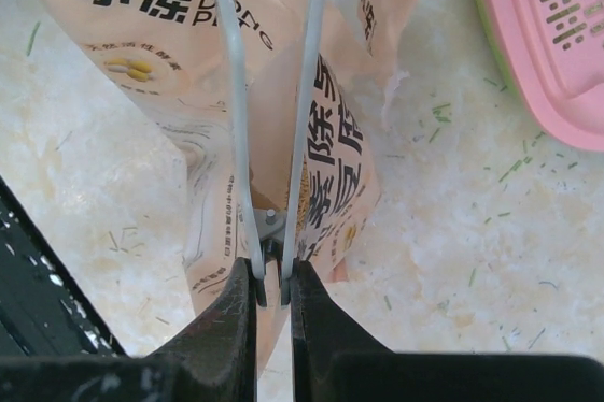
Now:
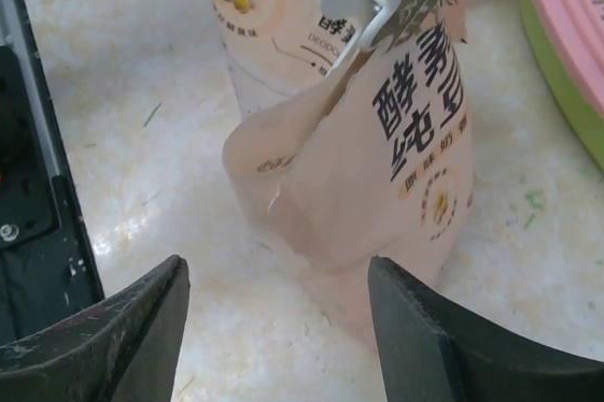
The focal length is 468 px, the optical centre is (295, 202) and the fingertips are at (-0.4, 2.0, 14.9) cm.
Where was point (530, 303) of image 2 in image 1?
[426, 209]
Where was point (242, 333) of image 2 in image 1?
[183, 259]
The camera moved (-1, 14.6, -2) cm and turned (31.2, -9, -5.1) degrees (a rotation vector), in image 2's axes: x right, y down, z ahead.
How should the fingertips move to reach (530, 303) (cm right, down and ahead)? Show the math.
In image 1: (426, 209)
Lens distortion: small
With the camera's turn undone = (426, 209) rotated by (-31.2, 9, 5.1) degrees = (532, 527)
Disparity in y = 527 − 303 = 224 px
Pixels from centre = 527 − 202 = 325 px
Depth = (focal length × move down − pixels from centre × move ahead) / disparity = (468 × 14.6 − 325 × (-2)) / 224 = (6832.8 − (-650)) / 224 = 7482.8 / 224 = 33.4 cm
Right of the camera ≈ 16.9 cm
Down from the camera ≈ 7.3 cm
From the fingertips = (right, down, depth) − fingertips = (16.9, 7.3, 33.4) − (-0.4, 2.0, 14.9) = (17.3, 5.3, 18.5) cm
Is that point where the fingertips would close? no
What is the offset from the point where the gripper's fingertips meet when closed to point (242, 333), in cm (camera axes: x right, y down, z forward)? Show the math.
In image 1: (183, 259)
Lens distortion: small
With the camera's turn undone = (183, 259) rotated by (-31.2, 9, 5.1) degrees = (223, 552)
Disparity in y = 552 − 333 = 219 px
Pixels from centre = 552 − 202 = 350 px
Depth = (focal length × move down − pixels from centre × move ahead) / disparity = (468 × 14.6 − 350 × (-2)) / 219 = (6832.8 − (-700)) / 219 = 7532.8 / 219 = 34.4 cm
Right of the camera = (x − centre x) × depth / focal length = (242 − 295) × 34.4 / 468 = -3.9 cm
Down from the camera = (y − centre y) × depth / focal length = (333 − 202) × 34.4 / 468 = 9.6 cm
From the fingertips = (right, down, depth) − fingertips = (-3.9, 9.6, 34.4) − (-0.4, 2.0, 14.9) = (-3.5, 7.6, 19.5) cm
Is that point where the fingertips would close? no
